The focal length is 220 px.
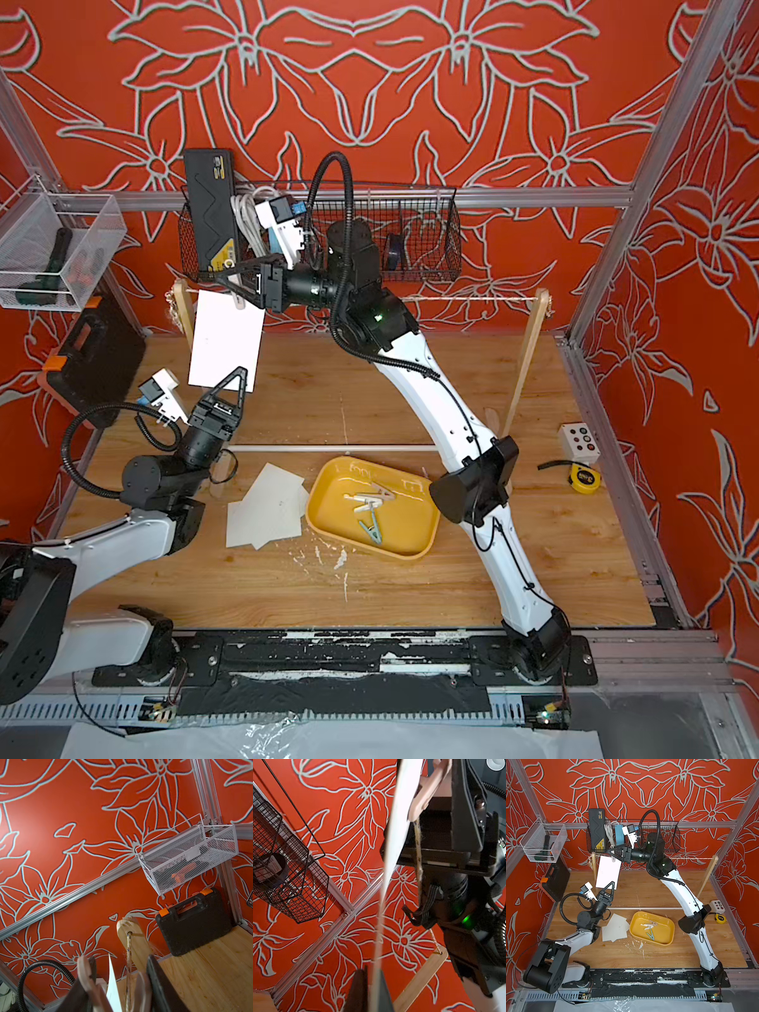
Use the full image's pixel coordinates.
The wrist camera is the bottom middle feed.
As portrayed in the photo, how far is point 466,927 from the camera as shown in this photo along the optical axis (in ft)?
0.816

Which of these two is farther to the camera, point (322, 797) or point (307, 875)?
point (307, 875)

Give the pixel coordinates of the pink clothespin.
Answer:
(428, 789)

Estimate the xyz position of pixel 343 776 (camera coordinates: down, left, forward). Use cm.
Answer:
(-28.1, 9.9, 57.3)

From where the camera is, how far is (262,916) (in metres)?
0.647

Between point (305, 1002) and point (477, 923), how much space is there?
0.803m

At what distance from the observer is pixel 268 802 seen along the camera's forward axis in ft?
1.416

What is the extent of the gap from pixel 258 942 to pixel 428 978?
50.6 cm

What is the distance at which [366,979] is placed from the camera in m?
0.091

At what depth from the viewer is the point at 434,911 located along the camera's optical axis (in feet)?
0.838

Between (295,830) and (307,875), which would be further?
(307,875)

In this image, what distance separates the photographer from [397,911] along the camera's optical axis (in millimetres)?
934

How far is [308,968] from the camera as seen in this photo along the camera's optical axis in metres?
0.910

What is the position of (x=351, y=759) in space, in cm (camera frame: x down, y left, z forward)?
(-32.0, 7.7, 56.3)

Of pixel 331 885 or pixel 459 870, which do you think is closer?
pixel 459 870

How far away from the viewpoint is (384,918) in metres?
0.934

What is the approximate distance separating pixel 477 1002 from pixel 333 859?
548 mm

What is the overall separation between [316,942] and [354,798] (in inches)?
22.14
